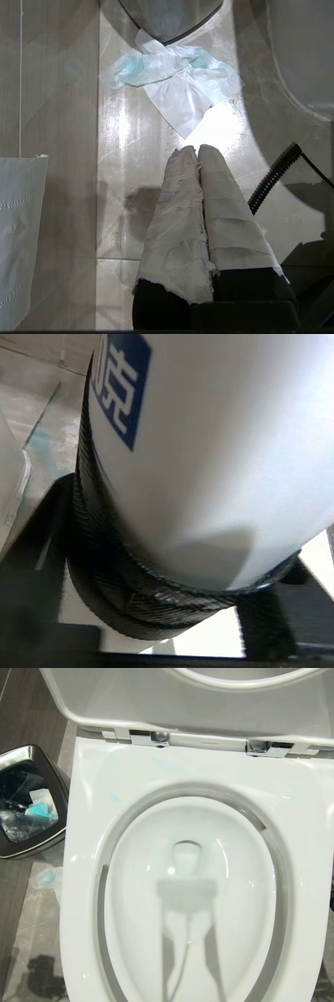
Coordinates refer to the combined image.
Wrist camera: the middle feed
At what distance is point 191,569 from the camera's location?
72 millimetres

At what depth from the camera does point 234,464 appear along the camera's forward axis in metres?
0.051

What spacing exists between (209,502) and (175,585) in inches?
1.13

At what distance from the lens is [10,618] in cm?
6.1

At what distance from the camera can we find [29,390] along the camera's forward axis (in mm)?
347

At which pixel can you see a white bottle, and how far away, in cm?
[238, 450], 4.9 cm

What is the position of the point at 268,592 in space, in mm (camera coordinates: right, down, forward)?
(26, 24, 83)

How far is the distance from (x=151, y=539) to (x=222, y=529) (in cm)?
1.5

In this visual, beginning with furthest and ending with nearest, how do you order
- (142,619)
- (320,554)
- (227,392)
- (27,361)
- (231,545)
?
(27,361), (320,554), (142,619), (231,545), (227,392)

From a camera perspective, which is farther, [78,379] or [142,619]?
[78,379]

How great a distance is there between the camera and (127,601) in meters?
0.084

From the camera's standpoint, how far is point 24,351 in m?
0.371

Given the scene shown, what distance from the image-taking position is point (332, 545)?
0.317 meters

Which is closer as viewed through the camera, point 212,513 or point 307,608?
point 212,513

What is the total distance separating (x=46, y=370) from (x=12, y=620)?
39.8 cm

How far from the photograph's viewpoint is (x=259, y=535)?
0.210 feet

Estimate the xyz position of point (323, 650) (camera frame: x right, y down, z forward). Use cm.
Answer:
(3.5, 3.4, 7.3)

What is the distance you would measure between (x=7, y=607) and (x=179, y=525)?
0.044m
